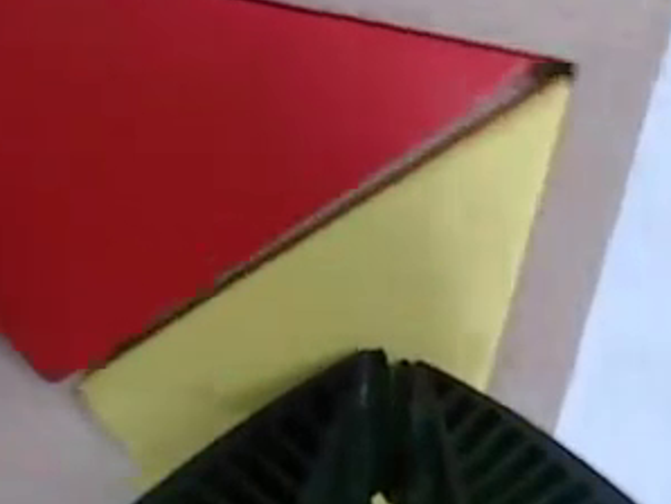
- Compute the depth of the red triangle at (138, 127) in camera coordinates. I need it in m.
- Its depth is about 0.114 m.
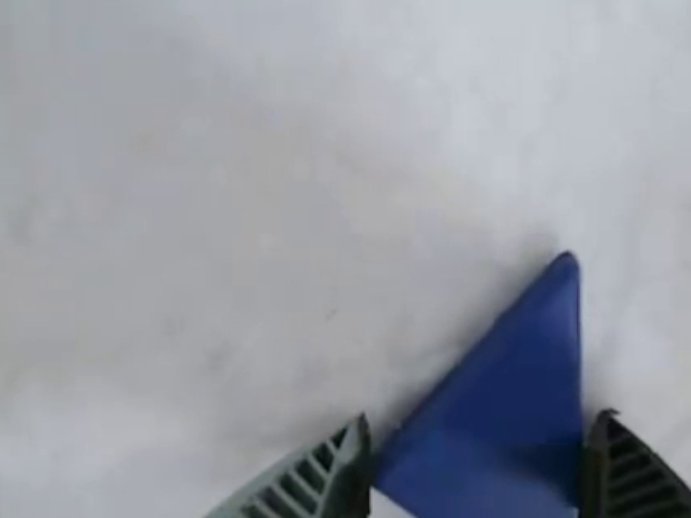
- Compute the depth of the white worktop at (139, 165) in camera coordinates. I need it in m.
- Its depth is about 0.106 m.
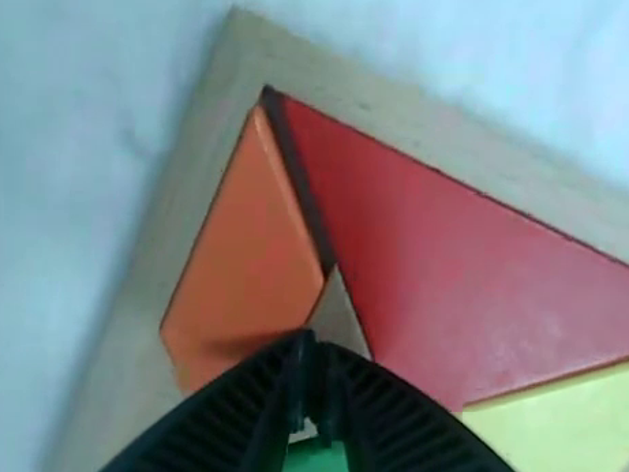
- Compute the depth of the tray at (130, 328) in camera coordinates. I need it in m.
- Its depth is about 0.122 m.
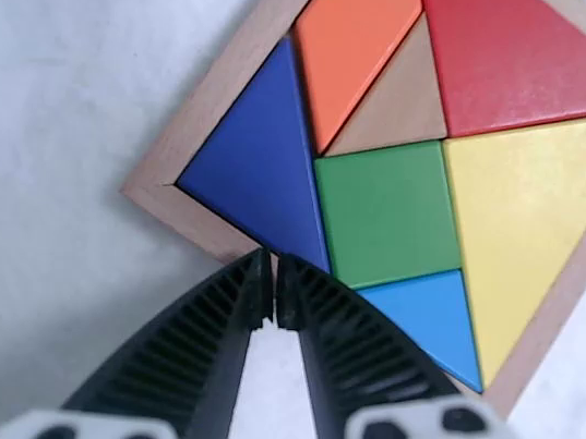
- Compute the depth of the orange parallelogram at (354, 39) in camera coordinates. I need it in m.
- Its depth is about 0.127 m.
